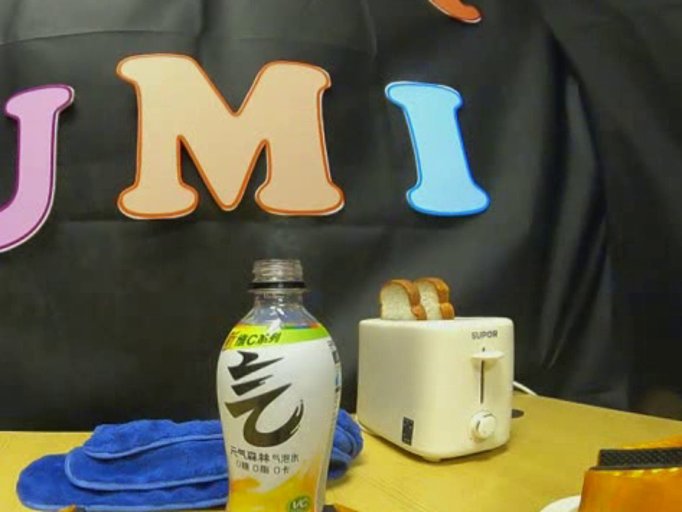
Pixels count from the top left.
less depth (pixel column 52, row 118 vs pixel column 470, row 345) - Pixel column 470, row 345.
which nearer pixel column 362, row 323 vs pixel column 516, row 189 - Pixel column 362, row 323.
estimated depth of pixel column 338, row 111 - 70 cm.
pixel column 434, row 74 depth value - 82 cm.
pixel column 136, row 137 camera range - 55 cm.
